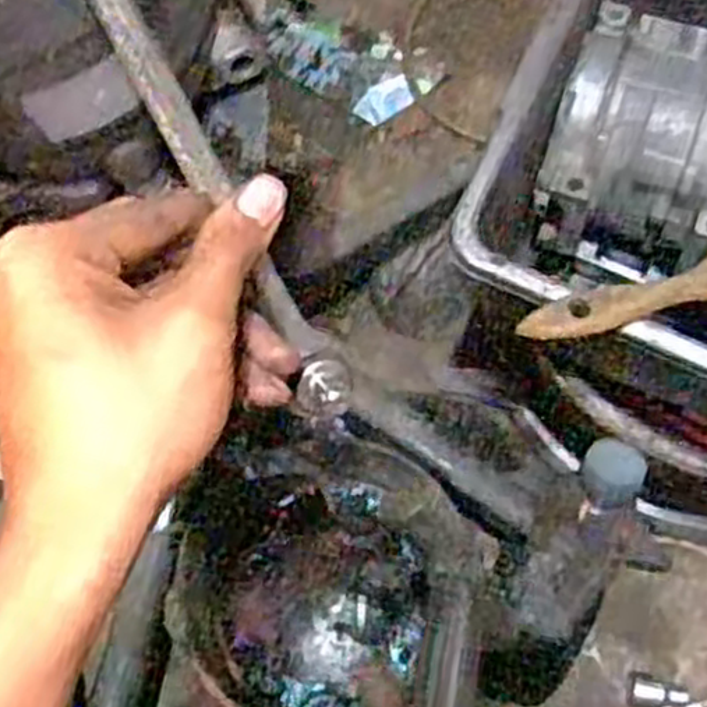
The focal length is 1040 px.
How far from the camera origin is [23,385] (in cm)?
30.4

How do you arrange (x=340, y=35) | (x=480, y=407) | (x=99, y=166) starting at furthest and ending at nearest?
(x=340, y=35), (x=480, y=407), (x=99, y=166)

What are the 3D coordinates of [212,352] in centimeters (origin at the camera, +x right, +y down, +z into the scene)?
(-4.2, 0.0, 31.1)

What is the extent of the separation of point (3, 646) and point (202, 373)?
93 mm

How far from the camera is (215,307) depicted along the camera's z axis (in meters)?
0.316

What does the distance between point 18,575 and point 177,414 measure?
62mm

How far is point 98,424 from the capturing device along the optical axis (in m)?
0.300

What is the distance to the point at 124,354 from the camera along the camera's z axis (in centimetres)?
30.4

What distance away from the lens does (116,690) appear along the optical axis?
26.34 inches

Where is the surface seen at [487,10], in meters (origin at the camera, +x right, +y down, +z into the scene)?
(0.120, -0.308, 0.928)

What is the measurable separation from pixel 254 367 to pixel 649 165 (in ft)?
1.021

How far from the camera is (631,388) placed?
2.142ft

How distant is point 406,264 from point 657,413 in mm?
251

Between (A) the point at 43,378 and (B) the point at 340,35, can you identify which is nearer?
(A) the point at 43,378

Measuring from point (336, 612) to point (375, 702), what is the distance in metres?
0.065

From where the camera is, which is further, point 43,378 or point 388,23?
point 388,23

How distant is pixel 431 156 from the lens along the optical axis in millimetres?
881

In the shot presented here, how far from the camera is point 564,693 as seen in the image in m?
0.720

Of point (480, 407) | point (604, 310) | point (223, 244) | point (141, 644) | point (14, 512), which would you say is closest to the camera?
point (14, 512)

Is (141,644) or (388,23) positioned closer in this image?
(141,644)

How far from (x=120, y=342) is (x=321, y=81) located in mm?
651

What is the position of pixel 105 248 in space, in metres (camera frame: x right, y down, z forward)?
(-0.076, -0.032, 0.321)

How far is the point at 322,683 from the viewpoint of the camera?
2.357 ft
